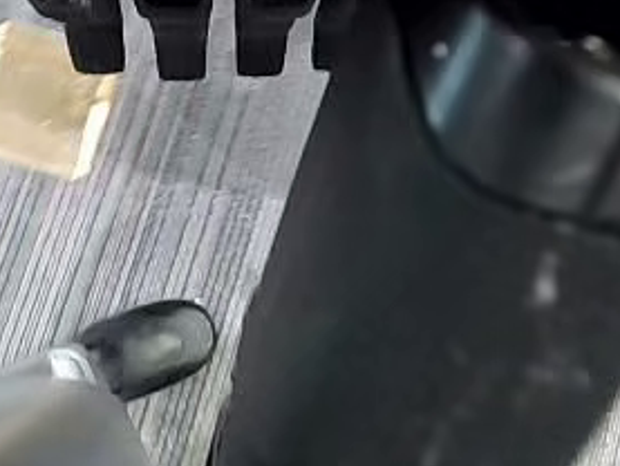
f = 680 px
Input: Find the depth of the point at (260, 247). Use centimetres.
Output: approximately 58.1 centimetres
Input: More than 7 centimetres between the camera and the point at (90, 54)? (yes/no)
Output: yes
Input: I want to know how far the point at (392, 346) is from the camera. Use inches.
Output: approximately 2.5 inches
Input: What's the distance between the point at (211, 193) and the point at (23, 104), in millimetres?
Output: approximately 177 millimetres
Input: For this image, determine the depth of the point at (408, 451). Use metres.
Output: approximately 0.068 metres
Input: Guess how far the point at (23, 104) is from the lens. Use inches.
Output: approximately 21.3 inches
